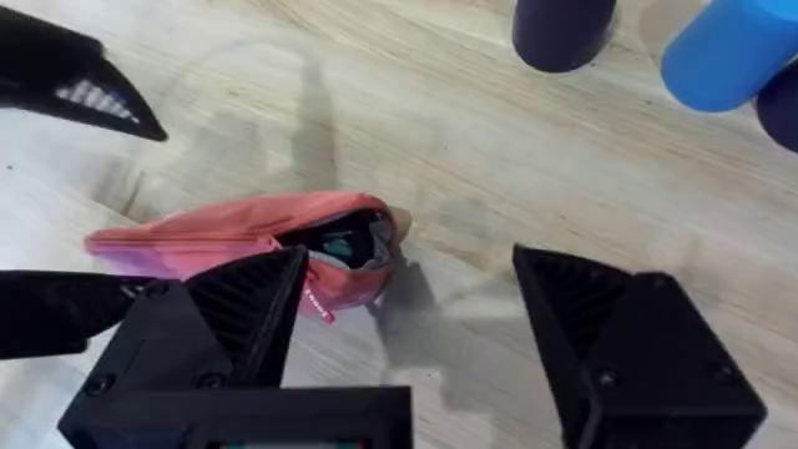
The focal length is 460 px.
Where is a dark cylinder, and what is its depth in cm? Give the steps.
Location: (564, 30)
Opposite edges: (513, 36), (607, 36)
Span in pixels = 607 - 513 = 94 px
Real span ~ 7.2 cm
Depth = focal length * real span / span in pixels = 460 * 7.2 / 94 = 35.2 cm
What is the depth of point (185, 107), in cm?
43.3
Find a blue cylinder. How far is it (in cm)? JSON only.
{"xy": [721, 53], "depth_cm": 30.3}
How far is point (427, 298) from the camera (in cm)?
36.6
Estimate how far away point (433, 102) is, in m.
0.393
